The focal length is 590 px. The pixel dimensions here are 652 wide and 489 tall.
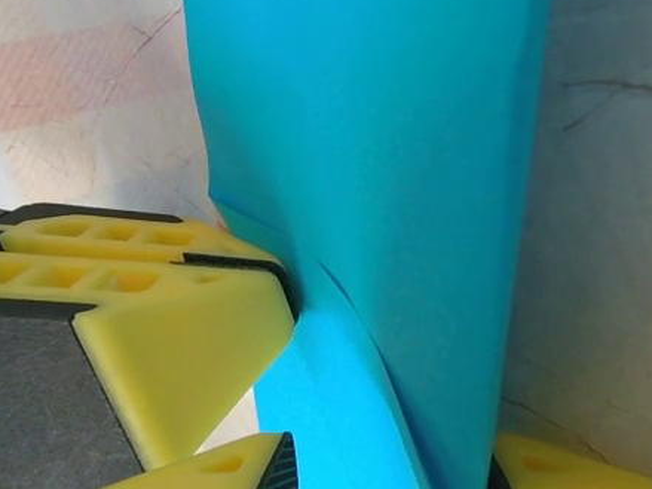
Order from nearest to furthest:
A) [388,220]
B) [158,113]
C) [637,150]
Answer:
1. [637,150]
2. [388,220]
3. [158,113]

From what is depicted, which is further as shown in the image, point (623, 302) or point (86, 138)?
point (86, 138)

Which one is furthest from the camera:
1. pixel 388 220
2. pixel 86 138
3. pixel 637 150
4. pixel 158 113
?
pixel 86 138

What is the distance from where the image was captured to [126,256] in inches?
4.95

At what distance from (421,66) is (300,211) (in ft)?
0.144

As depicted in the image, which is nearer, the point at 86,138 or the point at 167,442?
the point at 167,442

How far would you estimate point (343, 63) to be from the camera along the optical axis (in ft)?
0.284

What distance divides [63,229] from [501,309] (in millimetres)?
103

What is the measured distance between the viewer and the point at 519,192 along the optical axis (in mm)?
71

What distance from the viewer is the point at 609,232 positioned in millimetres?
66

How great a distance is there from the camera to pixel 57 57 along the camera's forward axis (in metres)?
0.189

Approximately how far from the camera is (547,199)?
7.1 centimetres

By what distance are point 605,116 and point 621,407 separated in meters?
0.039

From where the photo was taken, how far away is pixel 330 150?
0.318 feet

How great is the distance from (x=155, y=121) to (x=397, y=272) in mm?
88

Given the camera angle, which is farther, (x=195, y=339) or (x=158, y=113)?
(x=158, y=113)

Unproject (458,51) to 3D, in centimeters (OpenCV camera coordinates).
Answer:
(1.6, -2.4, 7.0)

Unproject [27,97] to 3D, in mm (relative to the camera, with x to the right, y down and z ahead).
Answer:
(-114, -56, 232)

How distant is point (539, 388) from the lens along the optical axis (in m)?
0.084

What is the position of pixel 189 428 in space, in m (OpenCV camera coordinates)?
(-0.024, 0.033, 0.106)

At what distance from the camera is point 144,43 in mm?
139

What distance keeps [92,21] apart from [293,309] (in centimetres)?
9.5

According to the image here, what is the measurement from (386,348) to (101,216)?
0.268ft
